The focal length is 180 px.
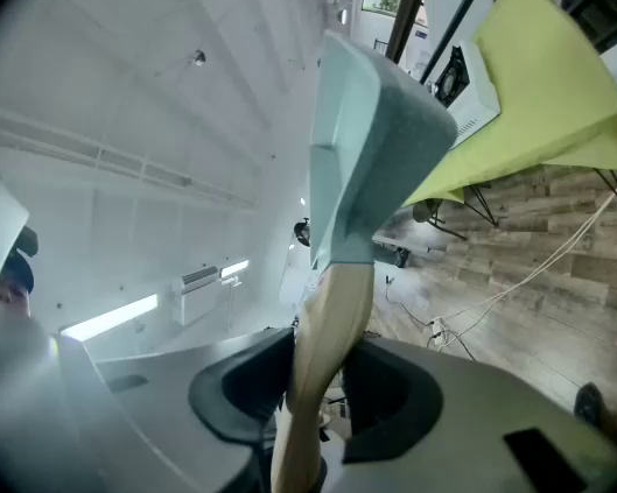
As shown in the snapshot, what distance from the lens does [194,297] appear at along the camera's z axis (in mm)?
2548

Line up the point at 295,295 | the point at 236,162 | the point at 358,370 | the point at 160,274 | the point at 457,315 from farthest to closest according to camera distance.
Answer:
the point at 295,295 > the point at 236,162 > the point at 160,274 > the point at 457,315 > the point at 358,370

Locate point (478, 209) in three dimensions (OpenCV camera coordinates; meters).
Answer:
(1.288, -0.275, 0.987)

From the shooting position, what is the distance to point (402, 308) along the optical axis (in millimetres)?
1895

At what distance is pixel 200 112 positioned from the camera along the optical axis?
2265 mm

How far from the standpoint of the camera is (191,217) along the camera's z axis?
9.438 feet

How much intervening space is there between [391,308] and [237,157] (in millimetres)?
4225

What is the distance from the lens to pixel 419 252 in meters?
1.857

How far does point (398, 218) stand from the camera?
2.719 metres

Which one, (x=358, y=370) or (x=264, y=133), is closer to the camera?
(x=358, y=370)

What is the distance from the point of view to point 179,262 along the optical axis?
280.5cm

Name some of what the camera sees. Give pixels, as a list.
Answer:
- pan (369, 146)

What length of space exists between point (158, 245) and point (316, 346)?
3.237 metres

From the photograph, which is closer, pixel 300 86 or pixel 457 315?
pixel 457 315

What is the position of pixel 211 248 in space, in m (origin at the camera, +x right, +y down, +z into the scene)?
(-2.139, 0.060, 3.632)

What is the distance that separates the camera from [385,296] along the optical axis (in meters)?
2.476

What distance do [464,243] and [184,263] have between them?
13.353 ft

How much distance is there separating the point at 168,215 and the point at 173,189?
42.9 cm
